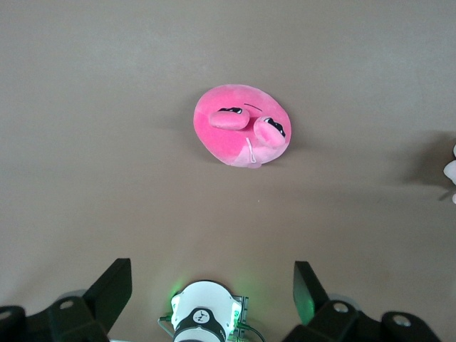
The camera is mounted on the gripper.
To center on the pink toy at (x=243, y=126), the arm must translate right.
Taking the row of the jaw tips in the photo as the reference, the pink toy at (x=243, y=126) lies above it.
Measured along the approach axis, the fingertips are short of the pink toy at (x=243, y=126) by 26.0 centimetres.
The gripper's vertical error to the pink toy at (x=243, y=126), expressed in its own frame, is 11.1 centimetres up.
